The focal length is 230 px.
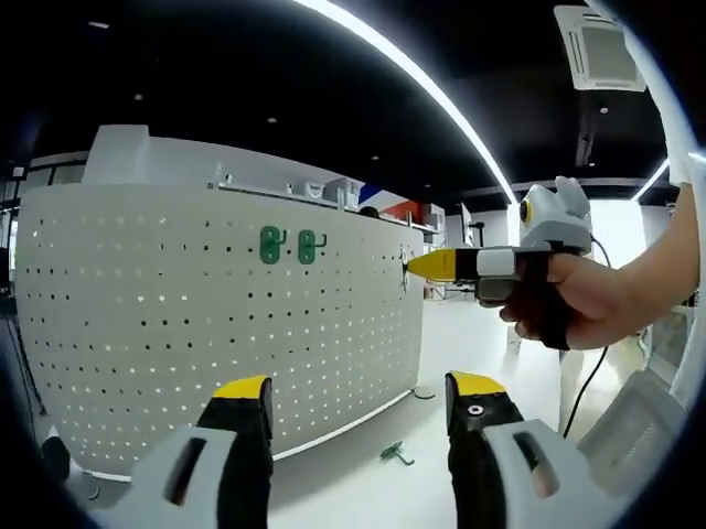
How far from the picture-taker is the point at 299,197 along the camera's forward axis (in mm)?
2513

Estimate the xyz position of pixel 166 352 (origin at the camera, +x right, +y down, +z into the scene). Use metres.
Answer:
(-0.199, 0.087, 0.171)

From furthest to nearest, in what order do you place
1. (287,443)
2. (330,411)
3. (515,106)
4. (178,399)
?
(515,106) → (330,411) → (287,443) → (178,399)

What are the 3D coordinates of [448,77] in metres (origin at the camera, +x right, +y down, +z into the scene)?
(0.930, -1.939, 1.630)

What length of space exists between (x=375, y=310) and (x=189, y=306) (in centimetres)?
28.7

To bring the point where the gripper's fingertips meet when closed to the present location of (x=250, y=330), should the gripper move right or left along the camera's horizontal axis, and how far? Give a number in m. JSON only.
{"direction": "left", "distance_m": 0.120}

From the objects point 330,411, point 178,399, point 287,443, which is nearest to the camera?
point 178,399

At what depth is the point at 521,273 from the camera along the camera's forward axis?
0.150 meters

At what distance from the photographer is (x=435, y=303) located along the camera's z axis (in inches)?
72.38

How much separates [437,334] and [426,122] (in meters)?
2.611

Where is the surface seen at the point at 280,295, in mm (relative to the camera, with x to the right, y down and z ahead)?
(-92, 33, 272)

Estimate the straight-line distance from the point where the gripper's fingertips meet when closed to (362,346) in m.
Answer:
0.258

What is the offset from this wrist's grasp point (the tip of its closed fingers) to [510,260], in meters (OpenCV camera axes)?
(0.120, -0.057, 0.026)

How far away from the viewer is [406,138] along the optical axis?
2743 mm

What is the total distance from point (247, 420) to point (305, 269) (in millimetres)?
240

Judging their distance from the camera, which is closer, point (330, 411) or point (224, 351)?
point (224, 351)

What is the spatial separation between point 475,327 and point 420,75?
1.900 meters

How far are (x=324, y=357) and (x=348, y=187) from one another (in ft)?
9.794

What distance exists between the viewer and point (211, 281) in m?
0.212

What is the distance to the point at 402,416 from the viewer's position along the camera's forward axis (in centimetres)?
38.9

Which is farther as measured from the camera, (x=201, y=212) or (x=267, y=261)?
(x=267, y=261)

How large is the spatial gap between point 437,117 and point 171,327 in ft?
10.080

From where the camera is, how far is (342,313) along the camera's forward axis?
34.0cm

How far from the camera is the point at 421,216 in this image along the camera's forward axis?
4817mm

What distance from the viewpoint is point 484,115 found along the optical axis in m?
2.113

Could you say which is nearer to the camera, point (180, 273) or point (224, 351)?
point (180, 273)

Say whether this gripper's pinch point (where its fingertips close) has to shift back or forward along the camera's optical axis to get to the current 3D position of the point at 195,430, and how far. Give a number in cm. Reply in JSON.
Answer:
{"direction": "back", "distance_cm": 7.7}
